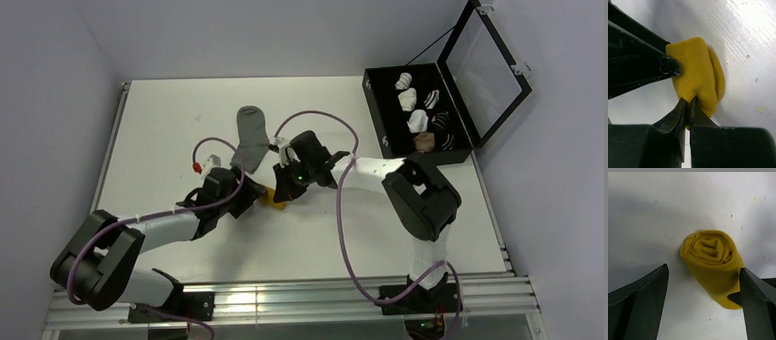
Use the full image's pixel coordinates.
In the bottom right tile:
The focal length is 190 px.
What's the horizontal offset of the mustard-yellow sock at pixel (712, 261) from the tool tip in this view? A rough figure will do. right by 7 mm
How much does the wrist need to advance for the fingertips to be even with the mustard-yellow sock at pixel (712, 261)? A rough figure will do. 12 mm
